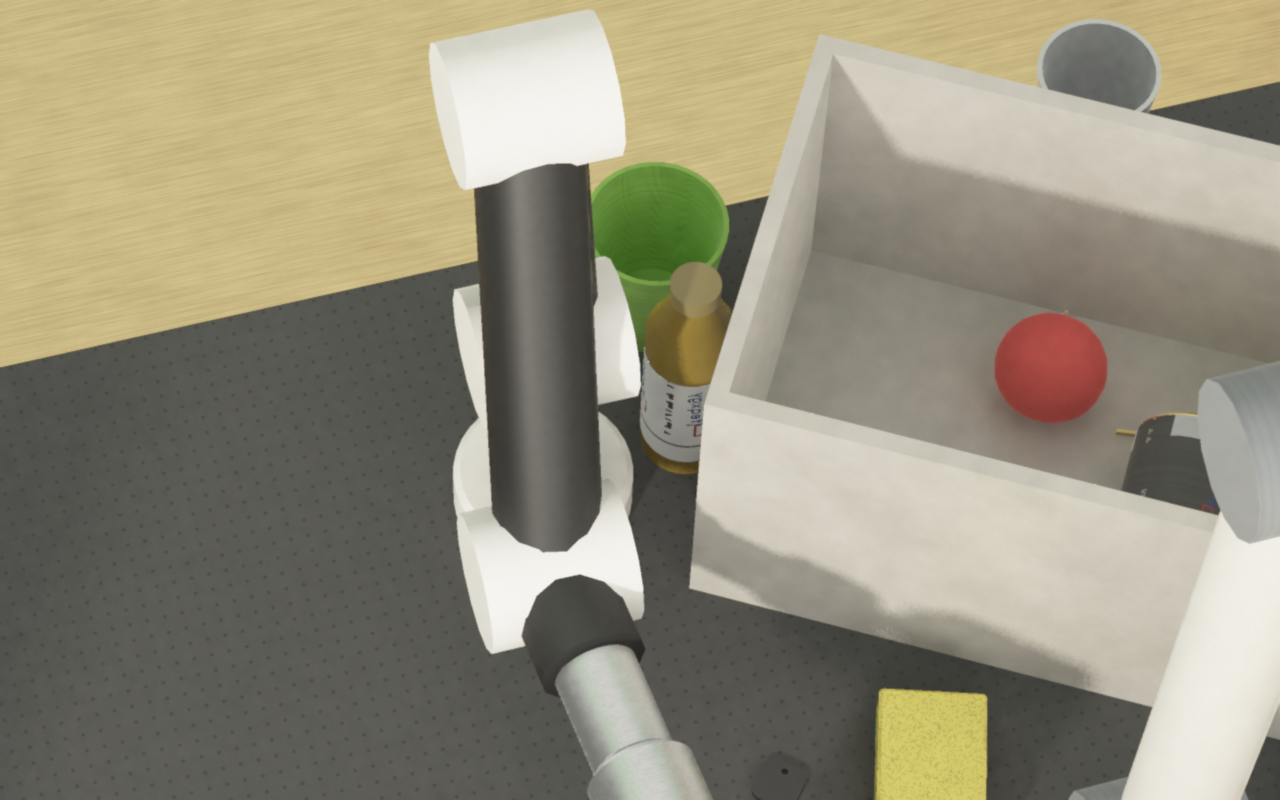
(1) What's the distance to the point at (x=444, y=426) from the camera position?
a) 25.95 m b) 12.53 m c) 2.92 m d) 6.05 m
Solution: c)
(2) What's the depth of the cup at (x=656, y=230) in this frame?
a) 1.05 m b) 2.95 m c) 1.76 m d) 0.62 m
Solution: b)
(3) what is distance of the point at (x=839, y=252) to the camera
a) 6.32 m b) 2.98 m
Solution: b)
(4) The point at (x=1066, y=66) — depth?
a) 6.04 m b) 2.98 m
Solution: b)
